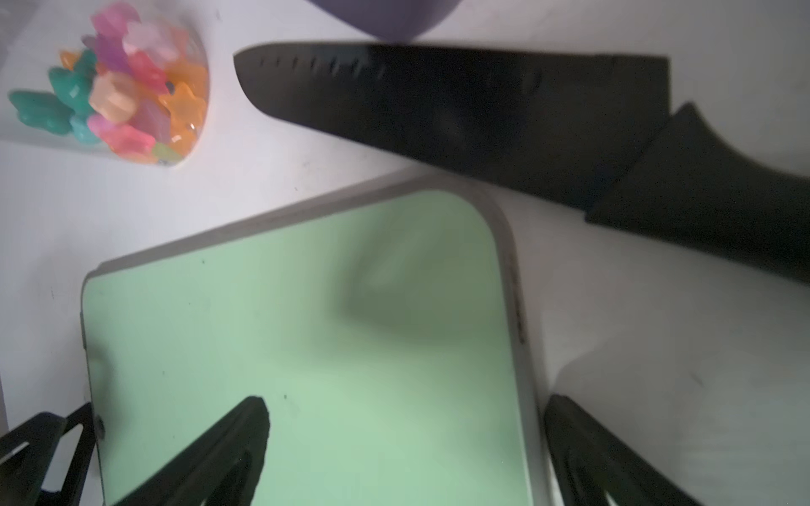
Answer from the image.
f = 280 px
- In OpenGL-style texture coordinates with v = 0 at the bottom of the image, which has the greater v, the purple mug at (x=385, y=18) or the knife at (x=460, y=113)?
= the purple mug
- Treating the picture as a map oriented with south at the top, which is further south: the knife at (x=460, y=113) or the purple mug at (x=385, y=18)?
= the purple mug
